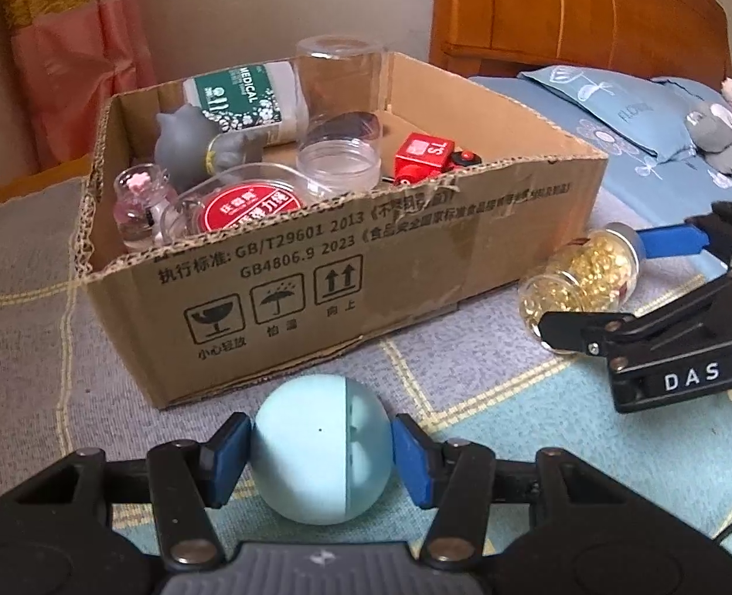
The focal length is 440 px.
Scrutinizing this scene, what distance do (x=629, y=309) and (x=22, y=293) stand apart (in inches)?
14.59

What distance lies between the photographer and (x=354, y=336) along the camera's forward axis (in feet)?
0.63

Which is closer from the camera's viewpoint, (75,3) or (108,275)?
(108,275)

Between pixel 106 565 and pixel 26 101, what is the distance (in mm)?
806

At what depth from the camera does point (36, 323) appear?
0.624 feet

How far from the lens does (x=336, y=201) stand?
0.14 m

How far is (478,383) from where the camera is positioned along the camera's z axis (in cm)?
19.1

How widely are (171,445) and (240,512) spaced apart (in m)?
0.06

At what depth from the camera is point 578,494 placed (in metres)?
0.08

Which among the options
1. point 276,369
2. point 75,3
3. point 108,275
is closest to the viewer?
point 108,275

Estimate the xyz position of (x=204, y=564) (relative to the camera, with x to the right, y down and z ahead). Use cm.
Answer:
(-2.3, 4.0, 5.3)

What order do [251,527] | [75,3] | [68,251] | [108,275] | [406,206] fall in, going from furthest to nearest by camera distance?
[75,3] → [68,251] → [406,206] → [251,527] → [108,275]

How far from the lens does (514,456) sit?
0.17m

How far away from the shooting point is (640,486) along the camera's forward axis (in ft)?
0.51

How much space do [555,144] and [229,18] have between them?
90.7 centimetres

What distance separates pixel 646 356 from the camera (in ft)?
0.41

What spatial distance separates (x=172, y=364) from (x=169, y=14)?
0.96 meters

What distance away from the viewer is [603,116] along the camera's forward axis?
813mm

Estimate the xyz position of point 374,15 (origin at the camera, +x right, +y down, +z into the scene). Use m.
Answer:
(0.040, -0.720, 0.950)

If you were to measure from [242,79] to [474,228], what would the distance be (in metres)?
0.21

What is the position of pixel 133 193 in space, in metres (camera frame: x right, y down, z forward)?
(-0.103, -0.048, 0.173)

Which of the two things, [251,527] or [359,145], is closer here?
[251,527]

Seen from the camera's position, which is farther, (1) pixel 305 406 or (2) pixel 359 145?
(2) pixel 359 145
